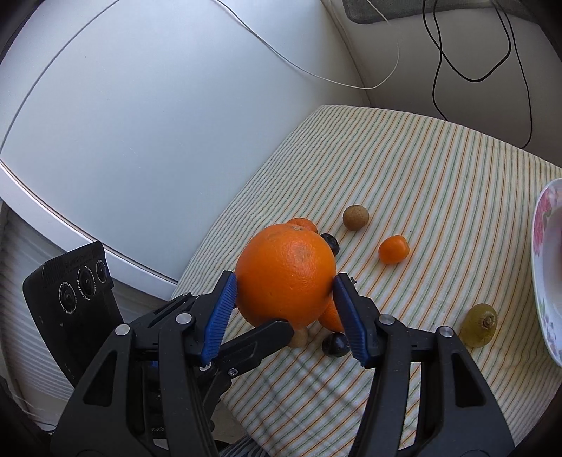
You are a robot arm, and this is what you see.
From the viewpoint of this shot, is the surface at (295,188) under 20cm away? no
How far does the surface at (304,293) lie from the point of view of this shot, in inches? Around 4.1in.
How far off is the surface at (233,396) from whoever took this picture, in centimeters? Approximately 17.1cm.
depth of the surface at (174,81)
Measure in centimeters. Somewhere near 22.3cm.
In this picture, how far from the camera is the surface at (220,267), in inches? That's 11.0in.
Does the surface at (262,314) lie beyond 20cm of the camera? no
